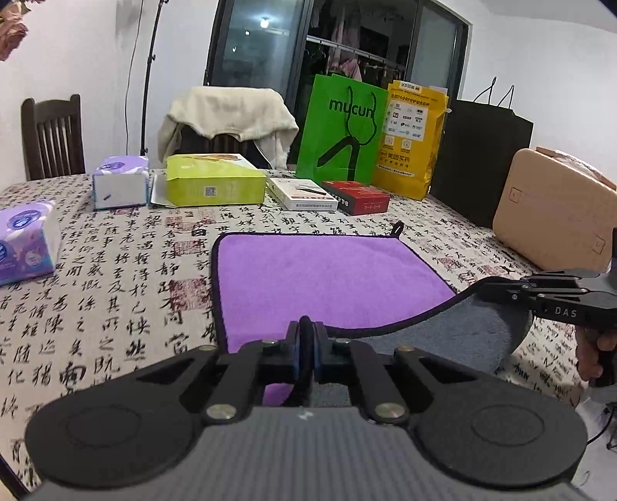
Prompt: Depth of pixel (334, 286) from the viewer (mm)?
Response: around 314 millimeters

Prompt: Which sits closer to the camera, pixel (437, 78) or pixel (389, 271), in this frame?
Response: pixel (389, 271)

Prompt: Estimate the true distance between pixel (90, 245) and pixel (389, 271). Give it in mm.
Response: around 396 millimeters

Prompt: Camera-wise, pixel (90, 245) or pixel (504, 463), which is closer?
Response: pixel (504, 463)

